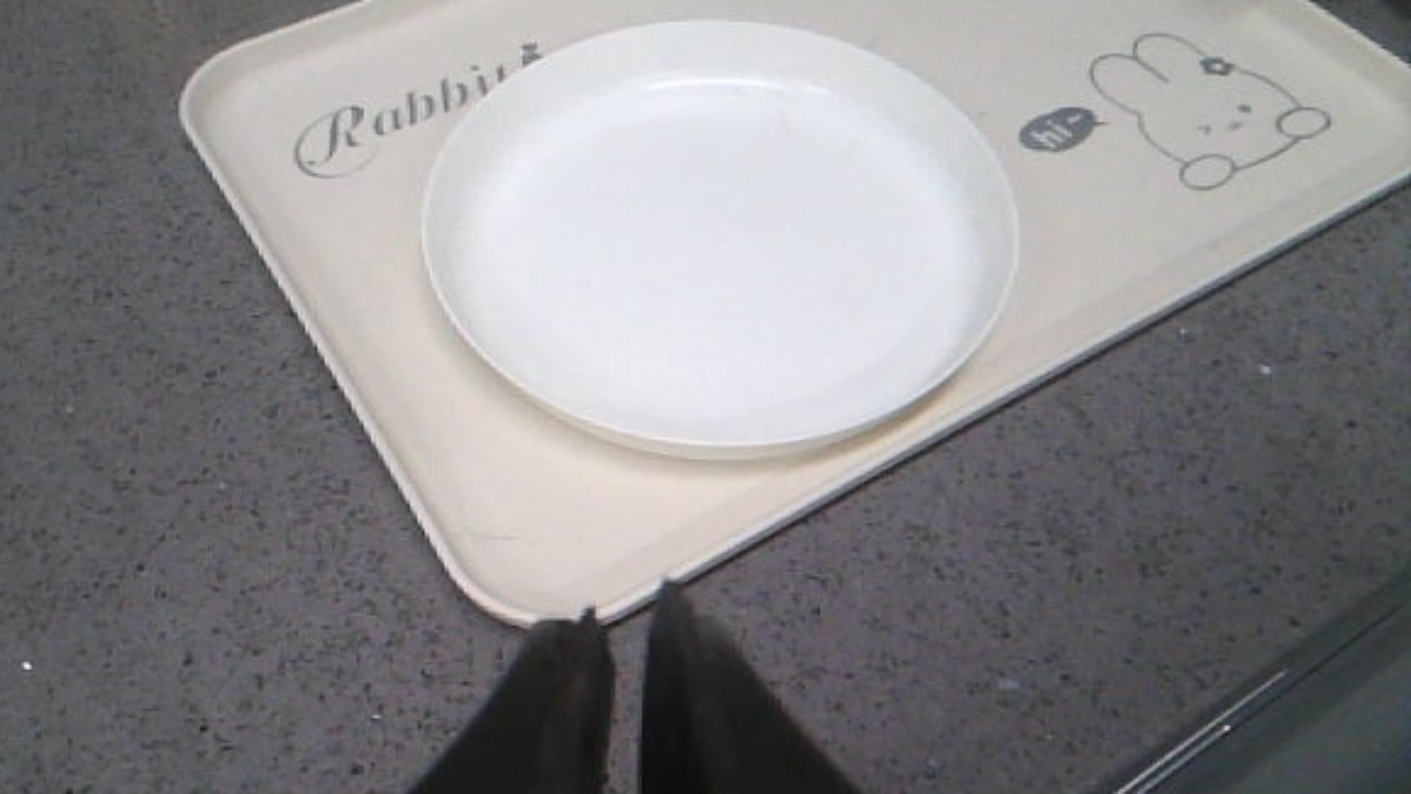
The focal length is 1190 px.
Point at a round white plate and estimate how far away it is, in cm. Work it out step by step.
Location: (718, 238)
Endpoints: (423, 239), (1016, 239)
Span in pixels = 1016 - 423 = 593 px
True span ≈ 18.2 cm
Depth = focal length · true span / span in pixels = 1190 · 18.2 / 593 = 36.5 cm
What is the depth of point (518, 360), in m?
0.354
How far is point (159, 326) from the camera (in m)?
0.374
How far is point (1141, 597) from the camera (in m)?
0.316
